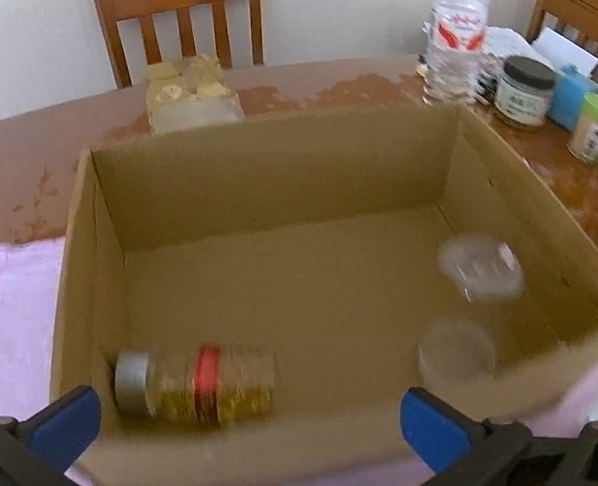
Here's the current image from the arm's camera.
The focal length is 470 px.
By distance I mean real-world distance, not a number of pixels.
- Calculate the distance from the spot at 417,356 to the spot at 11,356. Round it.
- Roughly 29 cm.
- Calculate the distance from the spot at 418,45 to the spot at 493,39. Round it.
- Roughly 24 cm.
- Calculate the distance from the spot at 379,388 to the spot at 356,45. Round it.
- Roughly 110 cm.
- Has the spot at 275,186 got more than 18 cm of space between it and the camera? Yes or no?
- Yes
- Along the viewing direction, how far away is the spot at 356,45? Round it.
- Its depth is about 118 cm.
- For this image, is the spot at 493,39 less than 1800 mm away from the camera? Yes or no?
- Yes
